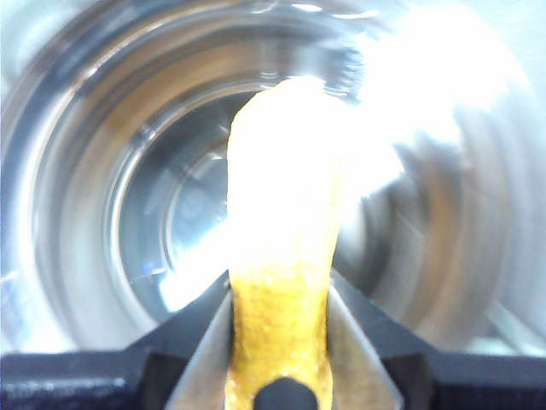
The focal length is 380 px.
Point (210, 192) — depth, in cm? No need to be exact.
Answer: It's roughly 27 centimetres from the lens.
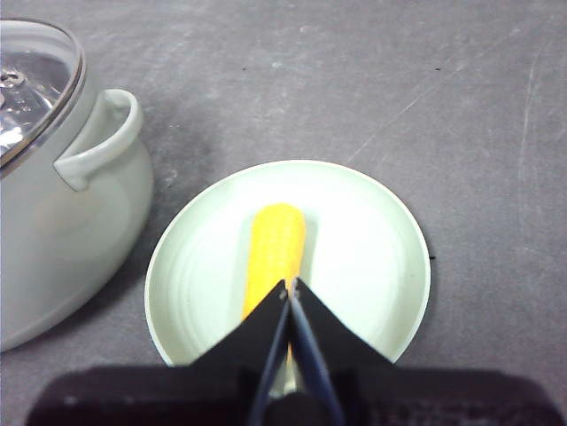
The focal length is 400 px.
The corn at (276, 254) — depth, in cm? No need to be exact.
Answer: It's roughly 27 centimetres from the lens.
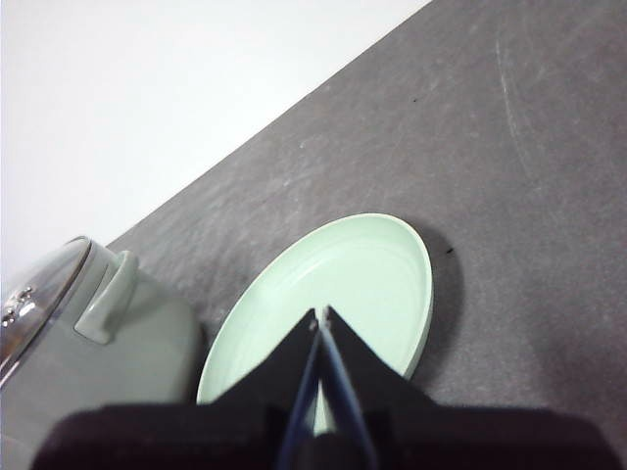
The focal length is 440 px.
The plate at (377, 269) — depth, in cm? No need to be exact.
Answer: It's roughly 32 centimetres from the lens.
